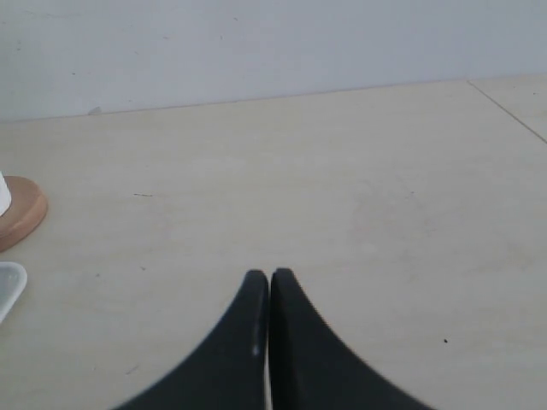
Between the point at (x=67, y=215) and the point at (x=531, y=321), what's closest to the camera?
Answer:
the point at (x=531, y=321)
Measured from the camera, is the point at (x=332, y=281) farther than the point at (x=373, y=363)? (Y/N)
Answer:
Y
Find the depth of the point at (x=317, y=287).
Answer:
approximately 34.3 centimeters
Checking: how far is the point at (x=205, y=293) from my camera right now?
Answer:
approximately 34.7 centimeters
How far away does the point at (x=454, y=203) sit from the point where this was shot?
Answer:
approximately 41.8 centimeters
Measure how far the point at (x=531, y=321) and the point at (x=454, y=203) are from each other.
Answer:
approximately 14.0 centimeters
